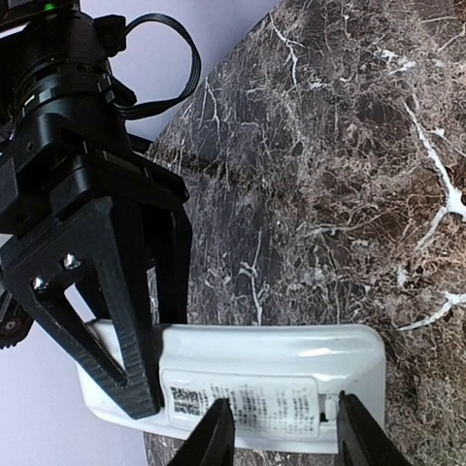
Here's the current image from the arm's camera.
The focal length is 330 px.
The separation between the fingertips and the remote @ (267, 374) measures 1.3 centimetres.
